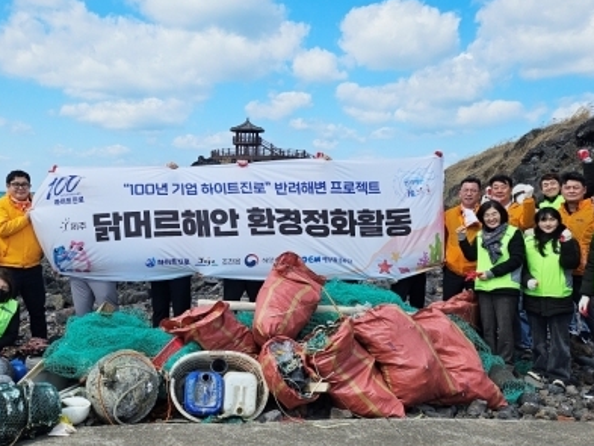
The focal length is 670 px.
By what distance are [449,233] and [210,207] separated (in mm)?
2435

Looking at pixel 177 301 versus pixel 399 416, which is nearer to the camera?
pixel 399 416

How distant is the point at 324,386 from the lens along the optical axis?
16.0 feet

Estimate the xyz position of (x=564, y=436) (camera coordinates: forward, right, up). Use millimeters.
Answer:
(4687, 1809, -1450)

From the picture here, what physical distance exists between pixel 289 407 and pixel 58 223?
3.17m

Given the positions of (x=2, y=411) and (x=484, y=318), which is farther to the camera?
(x=484, y=318)

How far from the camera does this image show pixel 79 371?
17.0 feet

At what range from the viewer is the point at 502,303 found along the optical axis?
6.08m

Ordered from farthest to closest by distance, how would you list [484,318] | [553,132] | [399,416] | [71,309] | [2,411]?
[553,132] > [71,309] > [484,318] > [399,416] > [2,411]

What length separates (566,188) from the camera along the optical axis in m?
6.32

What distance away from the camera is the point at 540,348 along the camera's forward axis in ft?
20.3

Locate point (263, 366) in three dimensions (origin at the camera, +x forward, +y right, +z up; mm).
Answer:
(5033, -255, -1089)

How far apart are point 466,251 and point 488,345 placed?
878 millimetres

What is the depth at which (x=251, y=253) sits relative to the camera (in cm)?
678

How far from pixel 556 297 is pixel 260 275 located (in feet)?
8.95

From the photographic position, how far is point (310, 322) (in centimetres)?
583

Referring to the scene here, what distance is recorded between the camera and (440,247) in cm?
696

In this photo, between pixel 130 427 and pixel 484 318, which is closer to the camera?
pixel 130 427

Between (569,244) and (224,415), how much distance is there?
321 centimetres

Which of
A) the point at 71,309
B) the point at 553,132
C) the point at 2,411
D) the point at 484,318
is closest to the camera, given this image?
the point at 2,411

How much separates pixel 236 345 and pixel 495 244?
97.2 inches

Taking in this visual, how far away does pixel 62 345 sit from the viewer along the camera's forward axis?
5.38 m

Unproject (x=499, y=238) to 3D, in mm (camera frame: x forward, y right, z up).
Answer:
(6049, 1777, -134)
